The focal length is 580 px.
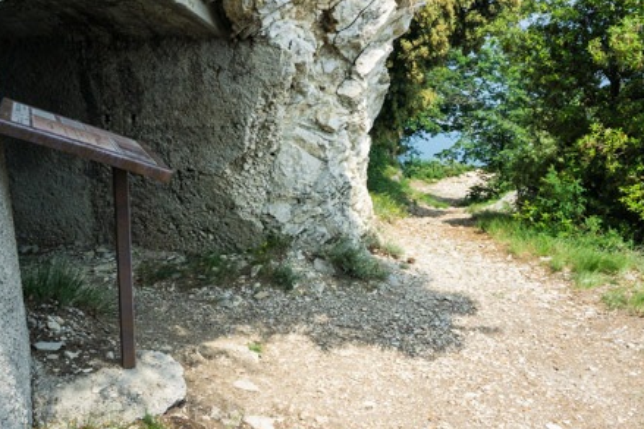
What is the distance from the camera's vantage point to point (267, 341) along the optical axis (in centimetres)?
496

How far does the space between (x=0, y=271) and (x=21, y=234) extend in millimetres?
4811

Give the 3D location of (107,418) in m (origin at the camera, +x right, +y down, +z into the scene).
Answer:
(-1.17, 1.11, 3.17)

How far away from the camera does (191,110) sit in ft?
20.8

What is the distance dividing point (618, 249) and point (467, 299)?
2957 millimetres

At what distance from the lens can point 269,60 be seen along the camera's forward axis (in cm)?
618

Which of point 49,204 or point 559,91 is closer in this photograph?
point 49,204

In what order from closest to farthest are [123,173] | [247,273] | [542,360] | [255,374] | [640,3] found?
[123,173] → [255,374] → [542,360] → [247,273] → [640,3]

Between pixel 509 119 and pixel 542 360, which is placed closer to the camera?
pixel 542 360

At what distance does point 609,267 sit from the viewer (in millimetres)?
7362

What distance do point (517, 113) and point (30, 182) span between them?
27.1ft

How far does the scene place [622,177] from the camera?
866 centimetres

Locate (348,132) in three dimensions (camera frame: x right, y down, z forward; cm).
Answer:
(35, -109, 762)

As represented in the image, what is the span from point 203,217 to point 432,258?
11.0 feet

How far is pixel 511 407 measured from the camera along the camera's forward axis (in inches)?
175

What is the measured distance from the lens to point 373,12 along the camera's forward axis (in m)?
7.19

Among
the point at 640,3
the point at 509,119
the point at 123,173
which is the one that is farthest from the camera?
the point at 509,119

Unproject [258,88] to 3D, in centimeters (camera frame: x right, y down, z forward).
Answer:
(-68, -137, 624)

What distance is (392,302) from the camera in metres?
6.19

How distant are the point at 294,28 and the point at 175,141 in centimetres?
182

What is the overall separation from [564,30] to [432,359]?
687cm

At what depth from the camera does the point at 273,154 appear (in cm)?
668
